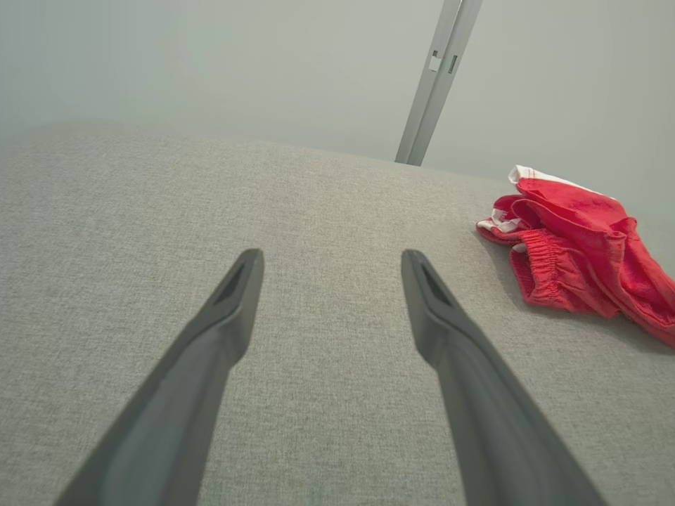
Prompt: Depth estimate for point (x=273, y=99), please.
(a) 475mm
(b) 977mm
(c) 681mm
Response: (c)

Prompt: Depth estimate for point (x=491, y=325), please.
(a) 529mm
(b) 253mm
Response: (b)

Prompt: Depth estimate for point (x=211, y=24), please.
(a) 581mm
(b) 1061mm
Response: (a)

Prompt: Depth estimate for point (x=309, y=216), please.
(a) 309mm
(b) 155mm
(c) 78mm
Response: (a)

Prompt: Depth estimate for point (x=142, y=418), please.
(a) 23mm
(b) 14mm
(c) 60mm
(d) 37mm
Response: (c)

